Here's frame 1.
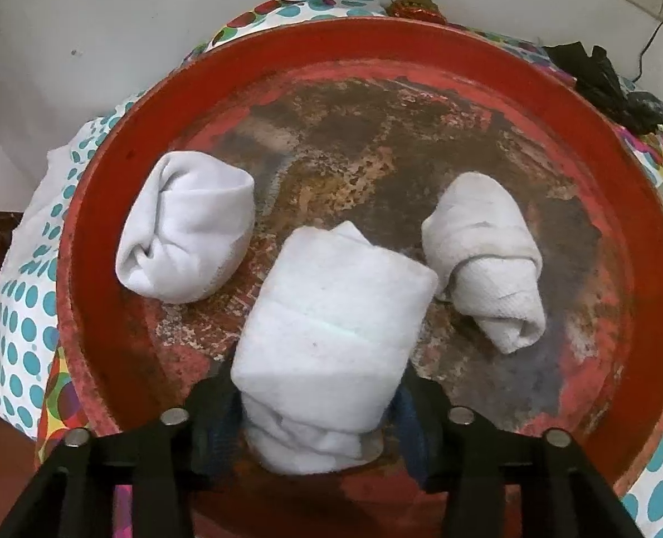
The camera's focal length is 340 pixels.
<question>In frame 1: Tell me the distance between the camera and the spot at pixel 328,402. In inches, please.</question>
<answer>3.4</answer>
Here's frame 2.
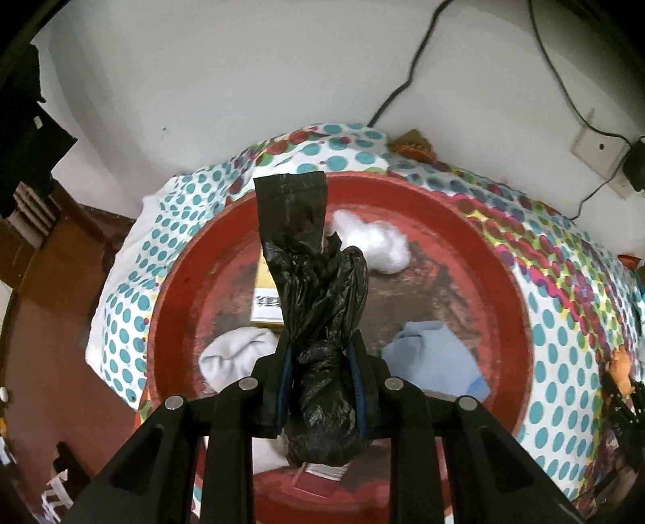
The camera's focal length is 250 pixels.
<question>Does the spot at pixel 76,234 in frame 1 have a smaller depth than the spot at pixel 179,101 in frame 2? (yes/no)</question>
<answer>yes</answer>
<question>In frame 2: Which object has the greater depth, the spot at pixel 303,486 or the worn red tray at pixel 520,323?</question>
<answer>worn red tray at pixel 520,323</answer>
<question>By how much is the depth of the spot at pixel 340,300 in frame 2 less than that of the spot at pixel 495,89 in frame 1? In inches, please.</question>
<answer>4.3</answer>
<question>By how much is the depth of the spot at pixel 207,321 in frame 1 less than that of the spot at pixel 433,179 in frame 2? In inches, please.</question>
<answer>5.7</answer>
